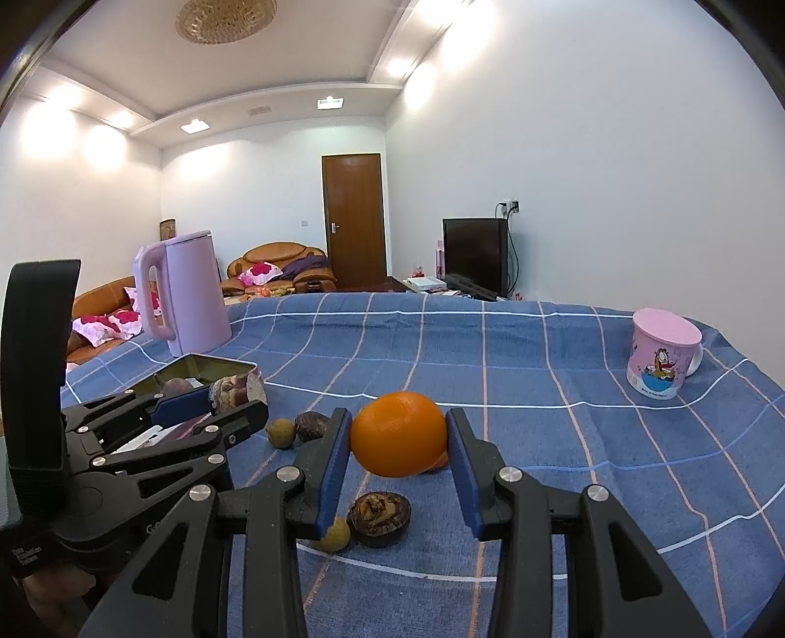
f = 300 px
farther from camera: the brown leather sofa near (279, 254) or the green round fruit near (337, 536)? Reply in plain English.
I think the brown leather sofa.
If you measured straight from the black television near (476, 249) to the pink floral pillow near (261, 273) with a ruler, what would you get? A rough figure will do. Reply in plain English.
Somewhere around 2543 millimetres.
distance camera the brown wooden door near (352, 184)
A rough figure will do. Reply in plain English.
Somewhere near 3941 millimetres.
